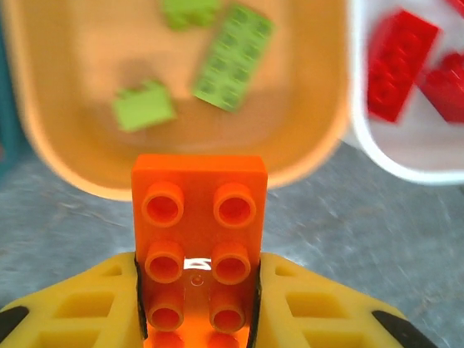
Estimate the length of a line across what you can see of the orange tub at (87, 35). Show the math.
Physical size ≈ 16.2 cm
Opposite edges: (13, 76), (347, 76)
Size in the image = 347 - 13 = 334 px
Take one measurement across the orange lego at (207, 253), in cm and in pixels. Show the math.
Physical size ≈ 3.2 cm
Opposite edges: (136, 253), (259, 253)
Size in the image = 259 - 136 = 123 px
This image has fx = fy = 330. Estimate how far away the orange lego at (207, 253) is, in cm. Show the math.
Depth = focal length * physical size / size in the image = 330 * 3.2 / 123 = 8.6 cm
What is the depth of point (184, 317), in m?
0.091
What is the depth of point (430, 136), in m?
0.230
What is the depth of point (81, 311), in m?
0.070
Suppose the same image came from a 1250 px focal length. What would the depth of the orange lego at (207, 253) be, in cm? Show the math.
Depth = focal length * physical size / size in the image = 1250 * 3.2 / 123 = 32.5 cm
